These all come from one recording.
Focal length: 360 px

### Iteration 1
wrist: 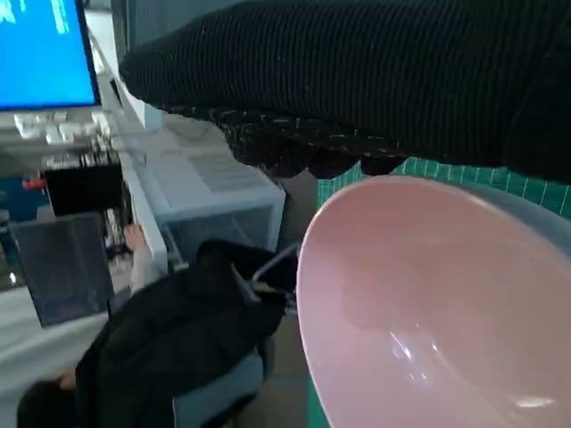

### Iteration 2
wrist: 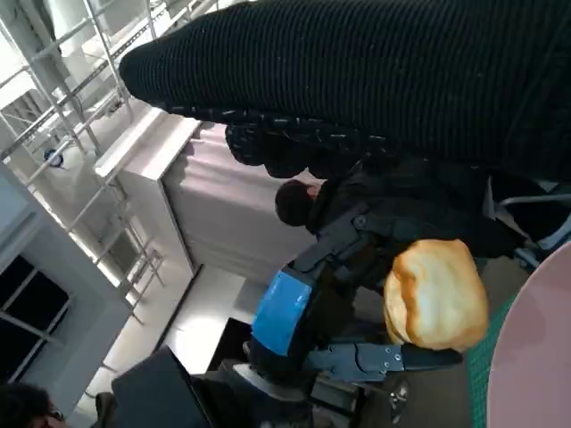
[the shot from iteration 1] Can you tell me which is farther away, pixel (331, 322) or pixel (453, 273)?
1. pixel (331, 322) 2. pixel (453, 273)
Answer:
1.
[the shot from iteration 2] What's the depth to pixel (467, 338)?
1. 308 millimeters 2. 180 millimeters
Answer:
2.
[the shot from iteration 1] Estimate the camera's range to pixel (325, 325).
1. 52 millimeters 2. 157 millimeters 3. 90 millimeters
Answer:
2.
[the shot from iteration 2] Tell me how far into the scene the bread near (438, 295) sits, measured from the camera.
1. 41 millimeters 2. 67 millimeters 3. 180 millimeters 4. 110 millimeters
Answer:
3.
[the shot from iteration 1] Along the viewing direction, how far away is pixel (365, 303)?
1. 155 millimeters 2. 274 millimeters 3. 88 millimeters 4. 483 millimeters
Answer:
1.
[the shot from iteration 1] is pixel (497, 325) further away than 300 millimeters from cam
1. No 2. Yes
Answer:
1.
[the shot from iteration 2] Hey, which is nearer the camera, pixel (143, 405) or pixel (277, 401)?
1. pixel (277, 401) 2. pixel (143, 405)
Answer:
2.
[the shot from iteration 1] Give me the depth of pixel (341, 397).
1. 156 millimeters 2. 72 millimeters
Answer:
1.
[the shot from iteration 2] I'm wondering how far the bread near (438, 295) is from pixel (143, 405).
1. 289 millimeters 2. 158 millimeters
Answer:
2.
